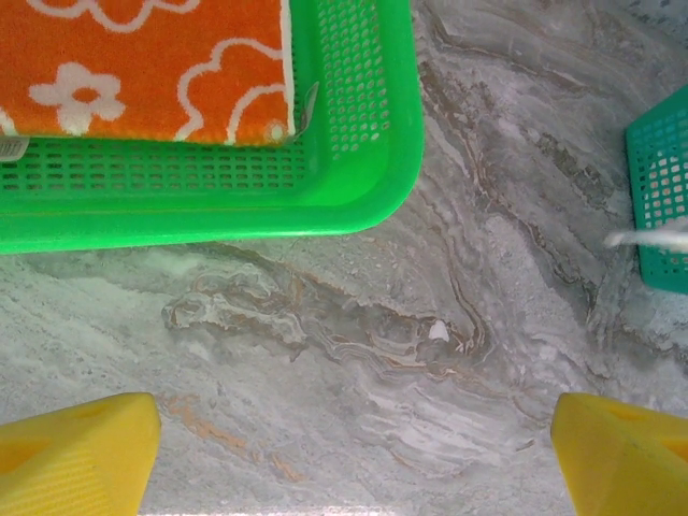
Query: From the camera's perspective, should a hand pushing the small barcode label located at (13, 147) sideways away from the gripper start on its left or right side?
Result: right
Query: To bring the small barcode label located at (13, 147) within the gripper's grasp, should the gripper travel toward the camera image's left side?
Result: yes
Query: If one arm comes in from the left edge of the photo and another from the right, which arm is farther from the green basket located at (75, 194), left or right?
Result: right
